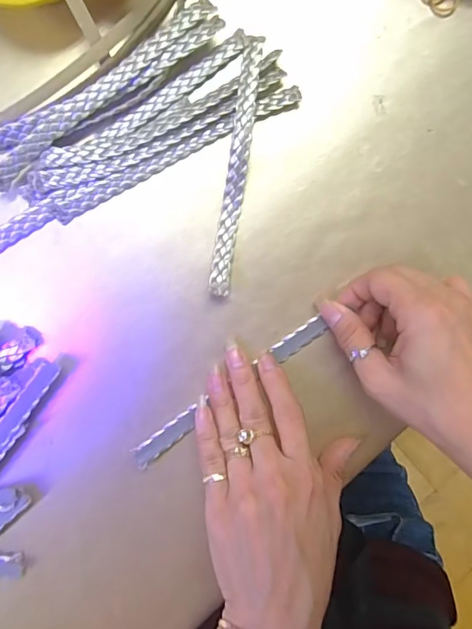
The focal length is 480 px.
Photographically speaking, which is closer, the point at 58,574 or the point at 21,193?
the point at 21,193

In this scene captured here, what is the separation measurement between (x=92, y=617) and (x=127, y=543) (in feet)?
0.168

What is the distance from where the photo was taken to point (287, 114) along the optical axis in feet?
0.999

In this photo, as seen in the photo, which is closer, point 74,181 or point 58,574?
point 74,181

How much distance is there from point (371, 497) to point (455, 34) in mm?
367

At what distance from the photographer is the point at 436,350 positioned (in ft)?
0.838

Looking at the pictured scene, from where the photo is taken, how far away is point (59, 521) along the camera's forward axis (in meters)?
0.318

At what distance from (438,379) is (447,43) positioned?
8.79 inches

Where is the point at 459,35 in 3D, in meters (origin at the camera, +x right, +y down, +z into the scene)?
(0.150, -0.187, 0.306)

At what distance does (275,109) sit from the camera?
299mm

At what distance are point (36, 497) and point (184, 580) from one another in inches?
4.34

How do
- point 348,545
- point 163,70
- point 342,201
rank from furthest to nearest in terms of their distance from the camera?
1. point 348,545
2. point 342,201
3. point 163,70

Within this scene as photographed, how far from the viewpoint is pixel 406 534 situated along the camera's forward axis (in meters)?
0.410

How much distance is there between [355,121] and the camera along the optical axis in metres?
0.307

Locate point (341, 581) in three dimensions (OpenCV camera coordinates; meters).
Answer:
(0.074, 0.185, 0.352)

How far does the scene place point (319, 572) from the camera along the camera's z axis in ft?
0.904

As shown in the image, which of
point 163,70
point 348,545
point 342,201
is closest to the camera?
point 163,70

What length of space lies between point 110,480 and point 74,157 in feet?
0.685

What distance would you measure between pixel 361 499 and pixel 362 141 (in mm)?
297

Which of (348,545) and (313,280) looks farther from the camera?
(348,545)

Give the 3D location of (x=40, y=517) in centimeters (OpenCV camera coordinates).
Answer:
(-12.5, 12.9, 31.6)

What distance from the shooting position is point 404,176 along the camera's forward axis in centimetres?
31.3

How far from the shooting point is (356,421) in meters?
0.328
